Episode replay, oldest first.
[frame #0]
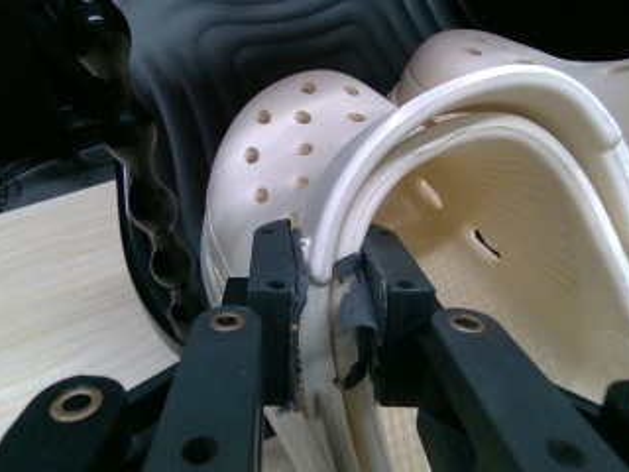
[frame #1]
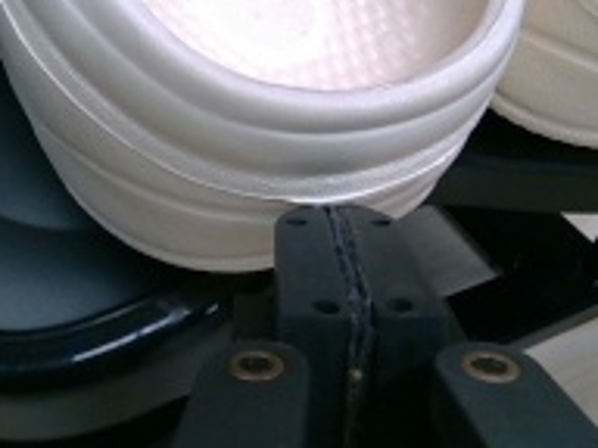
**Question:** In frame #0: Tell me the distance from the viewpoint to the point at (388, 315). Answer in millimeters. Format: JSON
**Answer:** {"estimate_mm": 78}

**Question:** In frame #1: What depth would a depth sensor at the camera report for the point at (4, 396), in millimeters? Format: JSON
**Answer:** {"estimate_mm": 127}

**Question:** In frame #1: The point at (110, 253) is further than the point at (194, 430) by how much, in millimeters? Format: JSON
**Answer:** {"estimate_mm": 82}

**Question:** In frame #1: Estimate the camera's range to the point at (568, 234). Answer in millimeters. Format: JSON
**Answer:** {"estimate_mm": 304}

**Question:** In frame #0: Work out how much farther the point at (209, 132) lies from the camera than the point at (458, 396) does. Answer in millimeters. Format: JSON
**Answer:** {"estimate_mm": 201}

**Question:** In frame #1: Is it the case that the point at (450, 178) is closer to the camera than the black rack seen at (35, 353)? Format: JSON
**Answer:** {"estimate": false}

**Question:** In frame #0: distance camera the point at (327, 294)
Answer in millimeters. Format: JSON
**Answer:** {"estimate_mm": 90}

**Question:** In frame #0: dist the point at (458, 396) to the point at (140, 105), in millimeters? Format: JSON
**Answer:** {"estimate_mm": 110}

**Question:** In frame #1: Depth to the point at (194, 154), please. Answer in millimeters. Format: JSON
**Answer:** {"estimate_mm": 98}

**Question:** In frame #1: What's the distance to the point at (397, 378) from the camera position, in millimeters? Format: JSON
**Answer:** {"estimate_mm": 78}

